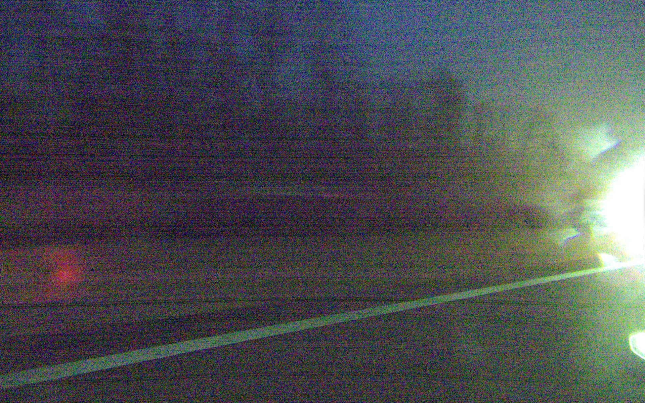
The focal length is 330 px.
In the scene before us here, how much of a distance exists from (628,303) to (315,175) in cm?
4280

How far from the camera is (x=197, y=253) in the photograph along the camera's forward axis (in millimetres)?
4633

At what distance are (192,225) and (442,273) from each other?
5.11 meters

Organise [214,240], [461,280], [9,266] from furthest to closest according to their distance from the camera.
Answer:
[461,280]
[214,240]
[9,266]

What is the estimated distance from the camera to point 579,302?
541cm

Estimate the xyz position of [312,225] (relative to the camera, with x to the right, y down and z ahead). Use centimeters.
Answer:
(-24, 40, 640)

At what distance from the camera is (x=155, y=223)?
5.52 metres

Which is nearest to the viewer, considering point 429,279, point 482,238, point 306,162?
point 429,279

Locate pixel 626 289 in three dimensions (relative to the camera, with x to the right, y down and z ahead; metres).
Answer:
(5.73, 1.57, 6.29)

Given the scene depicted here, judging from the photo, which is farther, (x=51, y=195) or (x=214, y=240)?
(x=51, y=195)

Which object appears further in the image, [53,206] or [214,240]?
[53,206]

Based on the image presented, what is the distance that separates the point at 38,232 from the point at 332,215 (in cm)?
503

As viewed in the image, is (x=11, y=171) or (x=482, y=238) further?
(x=11, y=171)

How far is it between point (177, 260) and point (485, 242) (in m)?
7.06

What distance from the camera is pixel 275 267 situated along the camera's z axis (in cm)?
521

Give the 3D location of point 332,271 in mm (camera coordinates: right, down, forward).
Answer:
(137, 1126, 5757)

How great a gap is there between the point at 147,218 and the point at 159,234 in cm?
83

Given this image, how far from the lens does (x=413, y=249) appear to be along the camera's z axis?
685 centimetres

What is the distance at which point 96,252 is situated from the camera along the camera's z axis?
4.04 metres

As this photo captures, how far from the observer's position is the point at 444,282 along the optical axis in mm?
6888

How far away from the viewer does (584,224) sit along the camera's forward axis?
11.8m

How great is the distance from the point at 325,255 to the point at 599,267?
25.8 ft

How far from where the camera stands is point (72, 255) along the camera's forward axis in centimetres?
390
